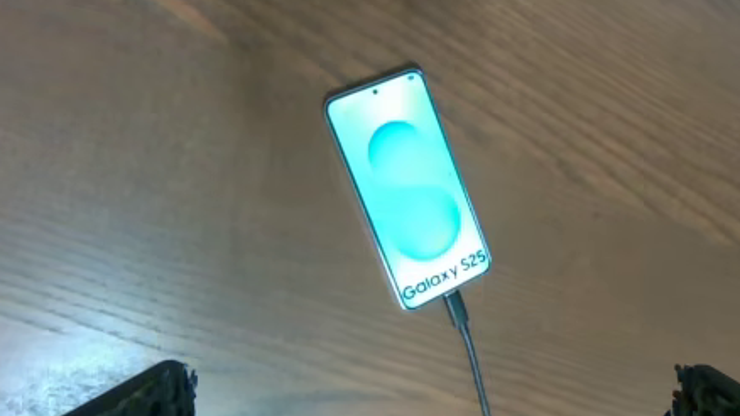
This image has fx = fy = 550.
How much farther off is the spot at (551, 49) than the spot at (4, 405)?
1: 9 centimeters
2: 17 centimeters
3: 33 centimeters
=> 1
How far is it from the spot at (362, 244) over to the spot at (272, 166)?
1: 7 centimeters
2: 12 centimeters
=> 1
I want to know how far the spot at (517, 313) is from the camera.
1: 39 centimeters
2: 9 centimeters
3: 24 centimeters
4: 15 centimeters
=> 1
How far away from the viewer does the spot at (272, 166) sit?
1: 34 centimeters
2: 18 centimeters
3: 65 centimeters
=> 1
